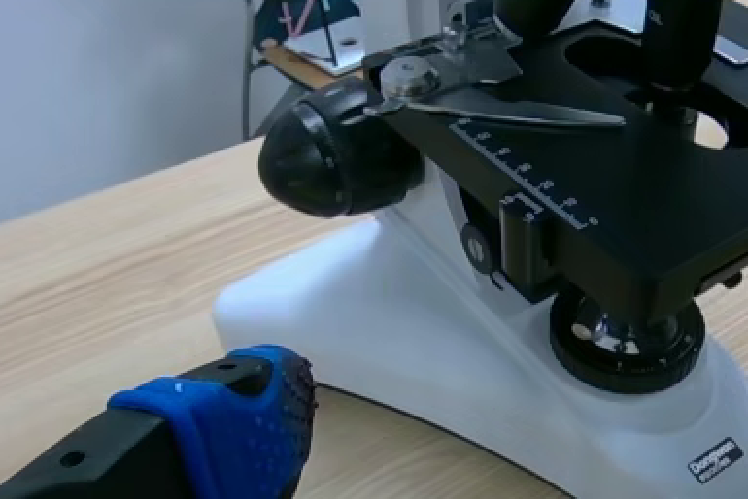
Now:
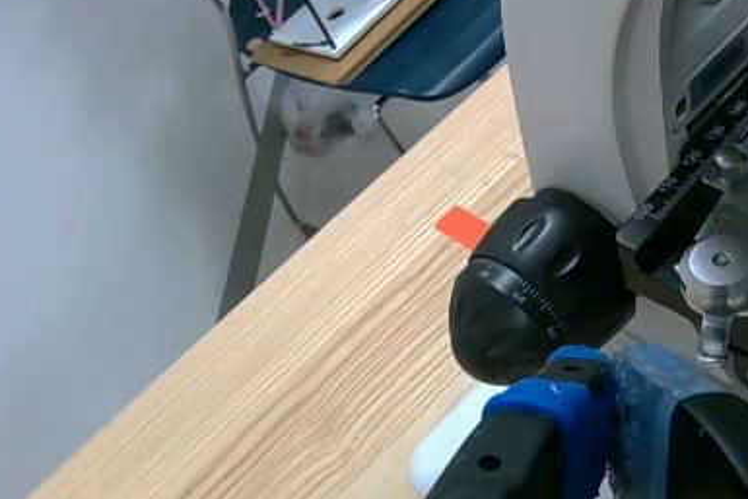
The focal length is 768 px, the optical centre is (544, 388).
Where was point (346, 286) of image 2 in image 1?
[238, 189]
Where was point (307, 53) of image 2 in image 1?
[311, 64]
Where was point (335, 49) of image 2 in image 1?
[335, 67]
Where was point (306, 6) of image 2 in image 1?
[324, 28]
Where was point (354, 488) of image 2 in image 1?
[172, 326]
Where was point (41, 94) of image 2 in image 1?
[59, 17]
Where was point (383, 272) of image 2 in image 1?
hidden
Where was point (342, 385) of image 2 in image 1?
[199, 254]
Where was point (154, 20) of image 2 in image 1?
out of view
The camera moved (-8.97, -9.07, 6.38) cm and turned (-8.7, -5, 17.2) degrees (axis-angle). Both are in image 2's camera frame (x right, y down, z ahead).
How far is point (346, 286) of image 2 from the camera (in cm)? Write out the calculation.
Match in image 1: (238, 189)
Lens distortion: small
Corrected for the turn = (238, 189) rotated by (8.7, 5, -17.2) degrees = (239, 162)
Disparity in y = 162 - 286 = -124 px
Pixels from centre = 162 - 388 = -226 px
Depth = (focal length * move down - pixels from centre * move ahead) / disparity = (768 * (-9.07) - (-226) * 6.38) / (-124) = (-6965.76 - (-1441.88)) / (-124) = -5523.88 / (-124) = 44.5 cm
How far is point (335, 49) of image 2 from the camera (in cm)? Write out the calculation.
Match in image 1: (335, 67)
Lens distortion: small
Corrected for the turn = (335, 67) rotated by (8.7, 5, -17.2) degrees = (286, 5)
Disparity in x = 286 - 335 = -49 px
Pixels from centre = 286 - 544 = -258 px
Depth = (focal length * move right - pixels from centre * move ahead) / disparity = (768 * (-8.97) - (-258) * 6.38) / (-49) = (-6888.96 - (-1646.04)) / (-49) = -5242.92 / (-49) = 107.0 cm
